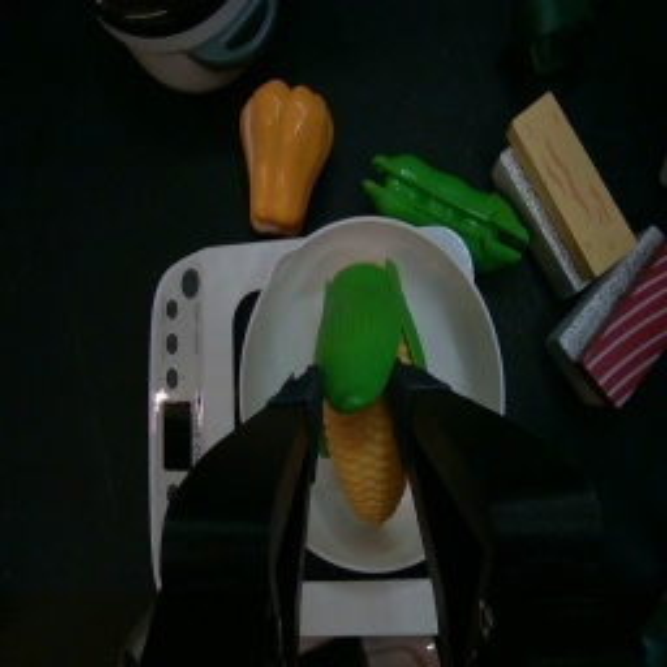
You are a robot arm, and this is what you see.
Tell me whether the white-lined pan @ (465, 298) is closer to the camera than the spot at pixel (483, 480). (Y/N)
N

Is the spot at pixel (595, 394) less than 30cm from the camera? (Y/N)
Y

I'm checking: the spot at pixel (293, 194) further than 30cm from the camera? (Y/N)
N

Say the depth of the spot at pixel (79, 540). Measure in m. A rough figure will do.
0.26m

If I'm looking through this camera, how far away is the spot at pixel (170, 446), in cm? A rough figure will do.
24cm

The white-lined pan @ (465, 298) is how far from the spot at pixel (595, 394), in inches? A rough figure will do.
4in

